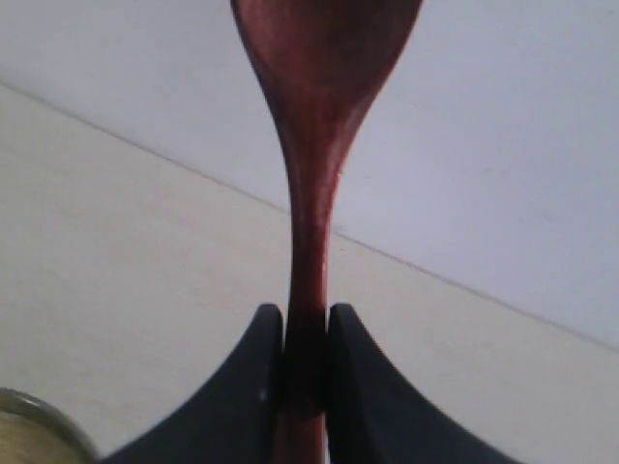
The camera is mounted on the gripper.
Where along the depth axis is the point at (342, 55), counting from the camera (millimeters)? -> Close to 100 mm.
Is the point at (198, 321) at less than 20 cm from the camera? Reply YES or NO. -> NO
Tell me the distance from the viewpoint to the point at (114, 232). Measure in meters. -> 0.351 m or so.
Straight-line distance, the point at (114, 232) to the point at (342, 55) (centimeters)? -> approx 29.6 cm
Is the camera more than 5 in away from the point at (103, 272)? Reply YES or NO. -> YES
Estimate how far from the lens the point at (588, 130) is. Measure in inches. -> I'd say 11.5 in.
